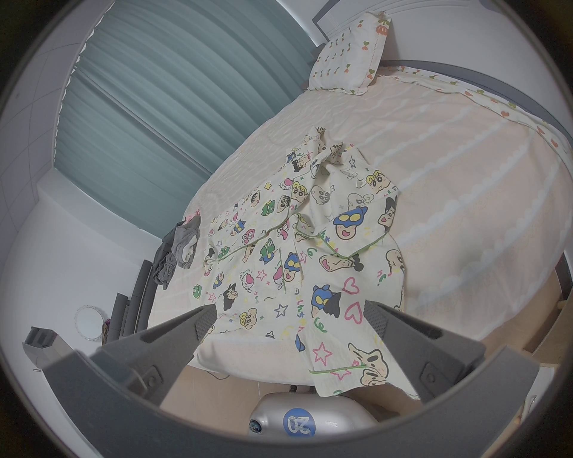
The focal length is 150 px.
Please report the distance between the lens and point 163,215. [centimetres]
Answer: 192.4cm
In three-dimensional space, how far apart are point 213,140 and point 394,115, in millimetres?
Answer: 1640mm
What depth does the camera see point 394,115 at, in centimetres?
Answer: 27.1cm
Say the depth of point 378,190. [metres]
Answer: 0.214m
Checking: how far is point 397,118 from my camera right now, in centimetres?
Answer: 26.0cm
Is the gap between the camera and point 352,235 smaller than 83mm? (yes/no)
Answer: no
